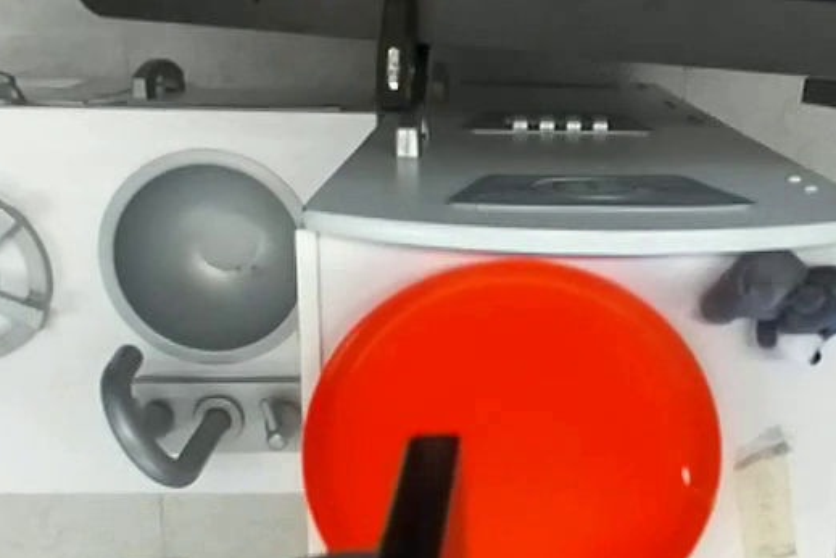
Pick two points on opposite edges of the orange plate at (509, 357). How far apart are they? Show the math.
True span ≈ 17.9 cm
Edges: (342, 344), (695, 541)
Span in pixels = √((695 - 342)² + (541 - 344)²) = 404 px
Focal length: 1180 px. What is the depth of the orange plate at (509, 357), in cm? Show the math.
Depth = focal length × true span / span in pixels = 1180 × 17.9 / 404 = 52.3 cm
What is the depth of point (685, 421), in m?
0.521
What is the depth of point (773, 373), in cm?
52.7
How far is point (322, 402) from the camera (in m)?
0.511
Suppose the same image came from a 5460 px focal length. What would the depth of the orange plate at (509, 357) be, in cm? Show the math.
Depth = focal length × true span / span in pixels = 5460 × 17.9 / 404 = 241.9 cm
